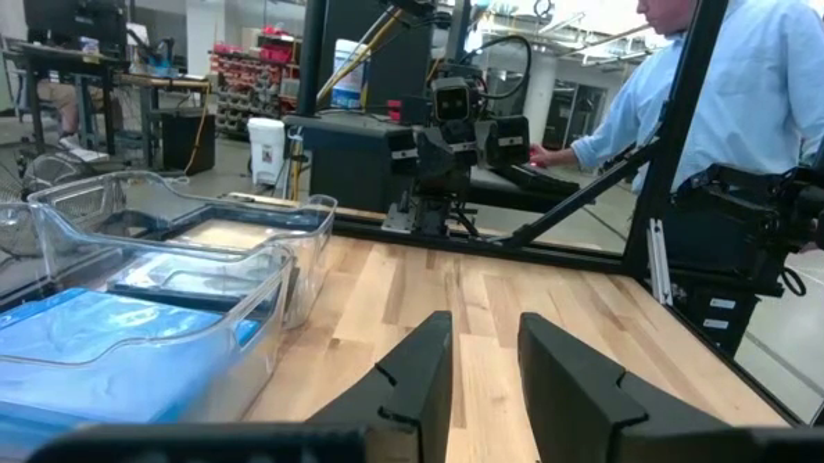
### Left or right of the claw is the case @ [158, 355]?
left

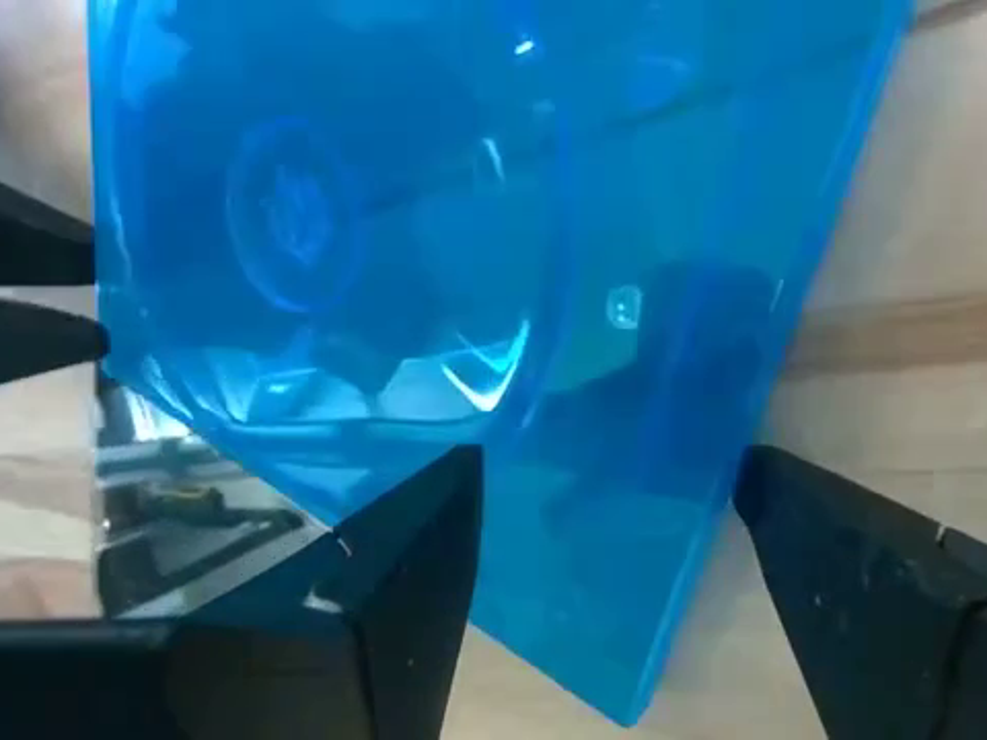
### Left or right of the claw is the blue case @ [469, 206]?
left

